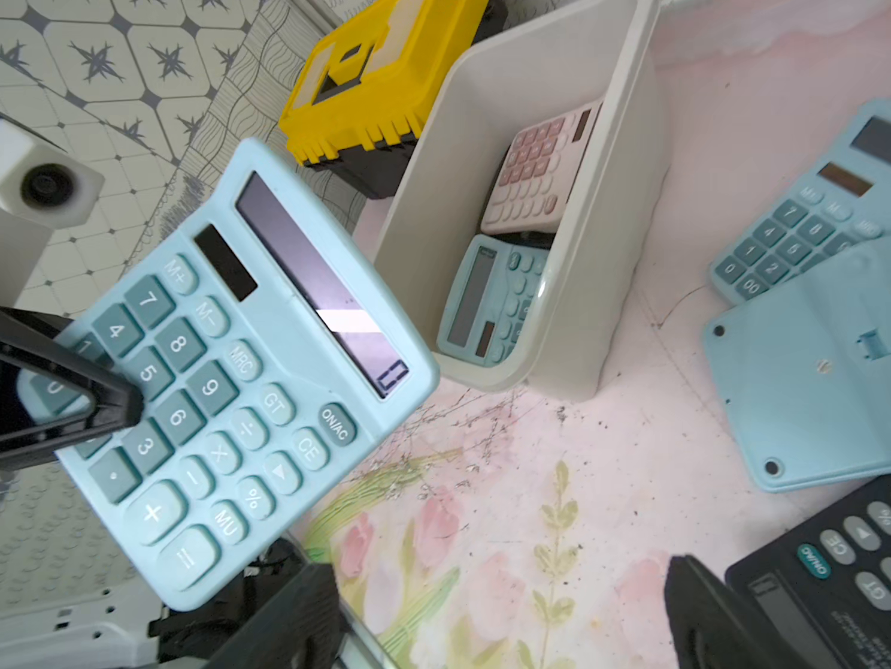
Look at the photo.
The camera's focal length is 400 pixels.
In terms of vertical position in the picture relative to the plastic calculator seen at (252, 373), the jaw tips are further down.
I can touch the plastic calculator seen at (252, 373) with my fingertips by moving 10 cm left, 1 cm up and 7 cm forward.
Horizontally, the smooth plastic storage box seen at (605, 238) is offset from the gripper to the right.
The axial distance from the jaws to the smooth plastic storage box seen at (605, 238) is 24 cm.
